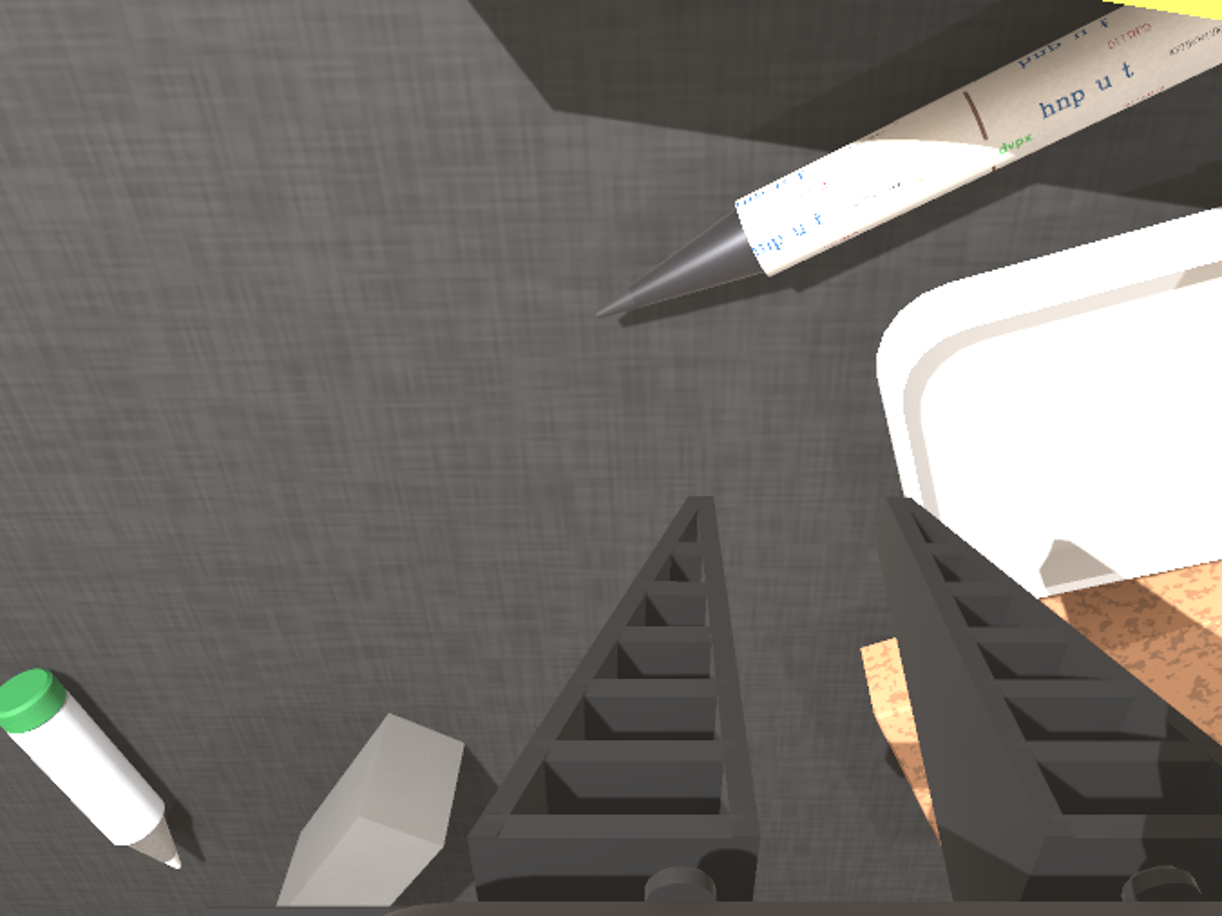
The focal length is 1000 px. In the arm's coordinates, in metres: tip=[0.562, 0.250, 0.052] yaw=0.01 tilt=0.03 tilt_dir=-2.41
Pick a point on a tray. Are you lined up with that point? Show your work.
Tray: pixel (1112, 399)
Going straight down, the gripper lands at: (756, 266)
Gap right in the picture ≈ 0.080 m
Gap up in the picture ≈ -0.035 m
Picture right, in the arm's axes = (cos(yaw), sin(yaw)) = (cos(0.01), sin(0.01)) = (1.000, 0.010)
Picture up, in the arm's axes = (-sin(yaw), cos(yaw)) = (-0.010, 1.000)
Move = gap right × picture right + gap up × picture up = 0.080 × (1.000, 0.010) + (-0.035) × (-0.010, 1.000) = (0.080, -0.034) m
Goal = tip + move = (0.562, 0.250) + (0.080, -0.034) = (0.642, 0.216) m
Length of the move = √(0.080² + (-0.034)²) = 0.087 m
Lined up (within 0.02 m)? 0.087 ≥ 0.02, so no
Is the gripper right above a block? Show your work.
Block: pixel (377, 820)
Going straight down, the gripper lands at: (756, 266)
Gap right in the picture ≈ -0.090 m
Gap up in the picture ≈ -0.150 m
Picture right, in the arm's axes = (cos(yaw), sin(yaw)) = (cos(0.01), sin(0.01)) = (1.000, 0.010)
Picture up, in the arm's axes = (-sin(yaw), cos(yaw)) = (-0.010, 1.000)
Move = gap right × picture right + gap up × picture up = -0.090 × (1.000, 0.010) + (-0.150) × (-0.010, 1.000) = (-0.088, -0.151) m
Goal = tip + move = (0.562, 0.250) + (-0.088, -0.151) = (0.474, 0.099) m
Length of the move = √((-0.088)² + (-0.151)²) = 0.175 m
Lined up (within 0.02 m)? 0.175 ≥ 0.02, so no
